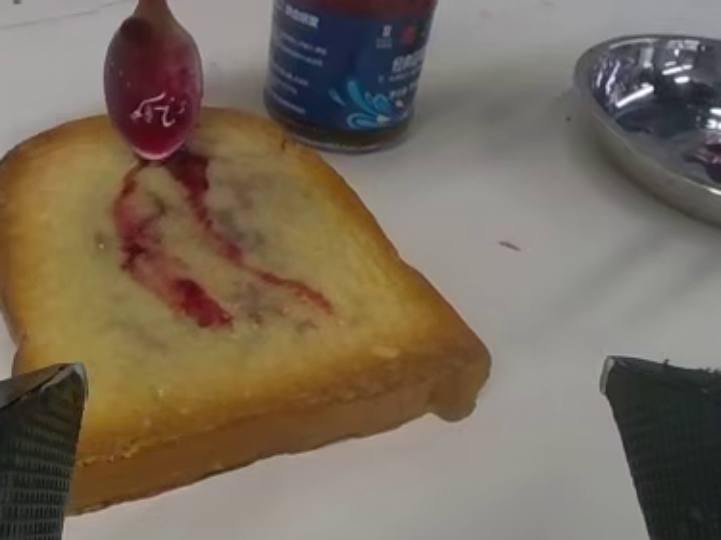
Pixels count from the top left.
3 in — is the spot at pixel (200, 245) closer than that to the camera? No
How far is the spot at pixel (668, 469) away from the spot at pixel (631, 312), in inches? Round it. 6 in or so.
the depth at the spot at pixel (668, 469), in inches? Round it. Estimated at 4 in.
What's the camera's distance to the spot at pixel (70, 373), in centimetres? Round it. Approximately 10 cm.
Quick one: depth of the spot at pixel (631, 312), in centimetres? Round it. Looks like 24 cm.
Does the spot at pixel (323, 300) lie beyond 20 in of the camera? No
